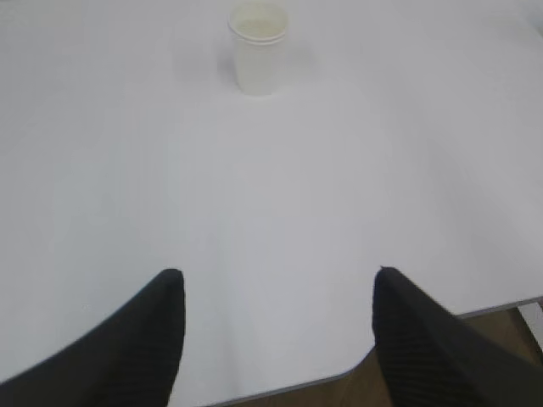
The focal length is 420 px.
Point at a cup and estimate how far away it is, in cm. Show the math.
Position in the image: (257, 23)
Edge pixels: (234, 48), (282, 48)
Size in the image = 282 - 234 = 48 px
Physical size ≈ 5.6 cm
Distance = focal length * physical size / size in the image = 420 * 5.6 / 48 = 49.0 cm
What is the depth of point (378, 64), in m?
0.569
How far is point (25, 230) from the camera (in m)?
0.400
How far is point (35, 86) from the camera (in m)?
0.521
